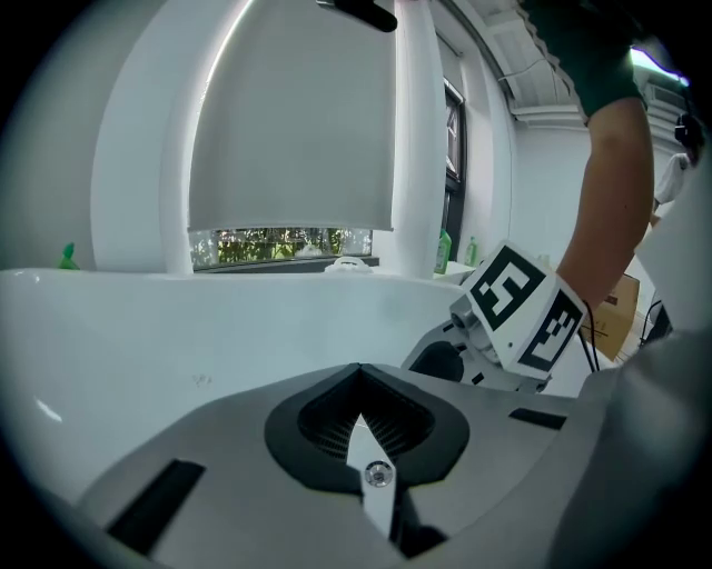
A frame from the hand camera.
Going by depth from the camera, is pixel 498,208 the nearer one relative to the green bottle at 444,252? no
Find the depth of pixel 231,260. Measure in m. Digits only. 0.606
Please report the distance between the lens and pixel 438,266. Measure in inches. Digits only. 31.5
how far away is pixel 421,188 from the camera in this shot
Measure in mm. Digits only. 594
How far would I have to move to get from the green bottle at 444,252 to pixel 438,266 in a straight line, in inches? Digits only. 2.9
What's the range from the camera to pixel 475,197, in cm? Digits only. 102.2
